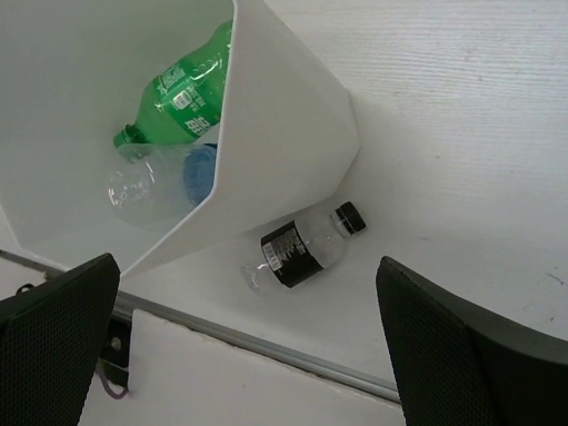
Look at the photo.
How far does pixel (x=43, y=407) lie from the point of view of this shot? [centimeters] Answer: 9.9 centimeters.
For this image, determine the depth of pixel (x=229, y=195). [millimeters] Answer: 227 millimeters.
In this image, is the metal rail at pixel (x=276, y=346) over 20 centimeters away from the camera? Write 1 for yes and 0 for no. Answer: 1
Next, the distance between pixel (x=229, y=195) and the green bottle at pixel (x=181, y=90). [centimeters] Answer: 15.4 centimeters.
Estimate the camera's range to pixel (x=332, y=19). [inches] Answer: 18.3 inches.
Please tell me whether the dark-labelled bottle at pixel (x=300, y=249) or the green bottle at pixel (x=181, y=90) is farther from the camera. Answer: The dark-labelled bottle.
